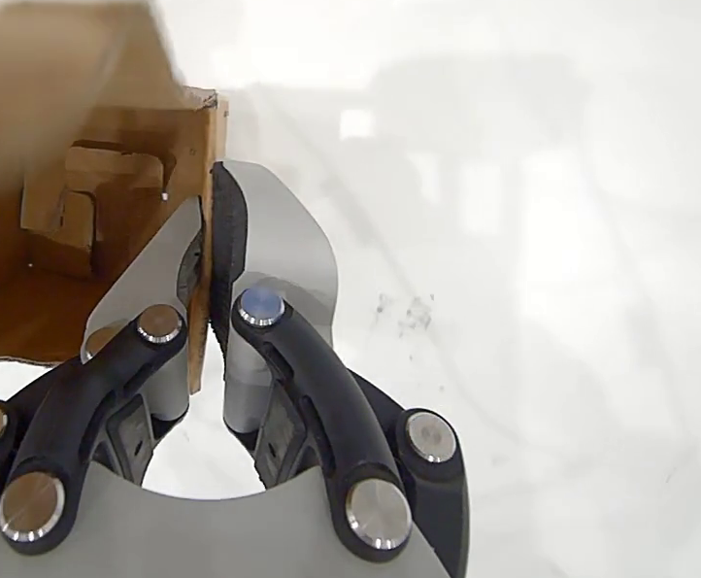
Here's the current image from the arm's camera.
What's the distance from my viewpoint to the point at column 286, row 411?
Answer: 8.1 centimeters.
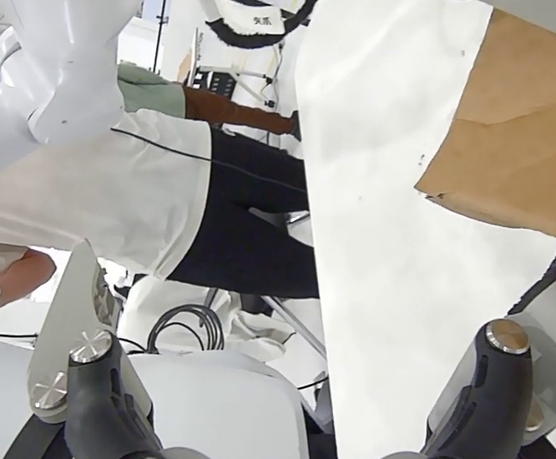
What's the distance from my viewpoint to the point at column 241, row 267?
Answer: 87.7 centimeters.
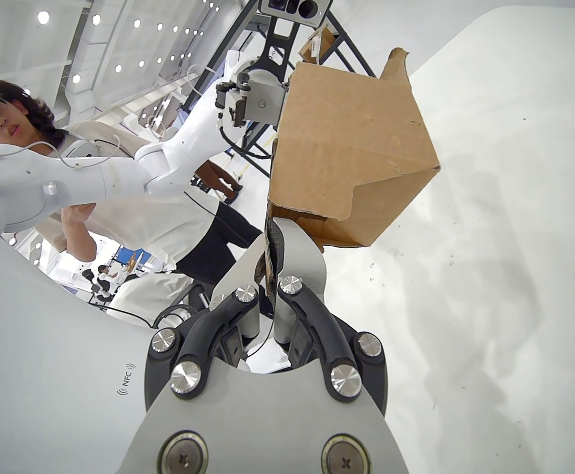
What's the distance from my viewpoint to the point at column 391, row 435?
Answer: 4.9 centimeters.
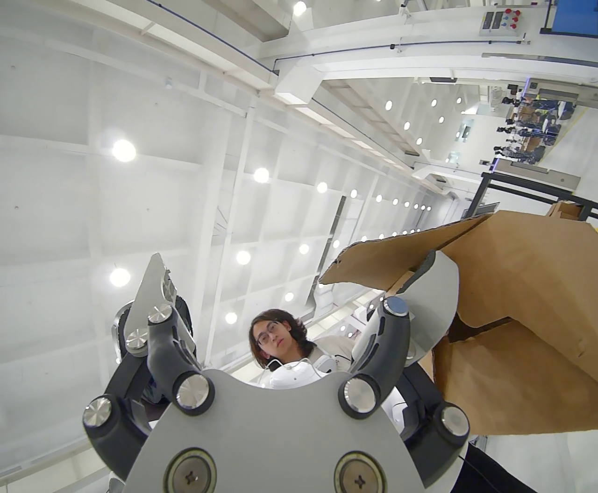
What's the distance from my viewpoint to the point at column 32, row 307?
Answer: 216.1 centimeters.
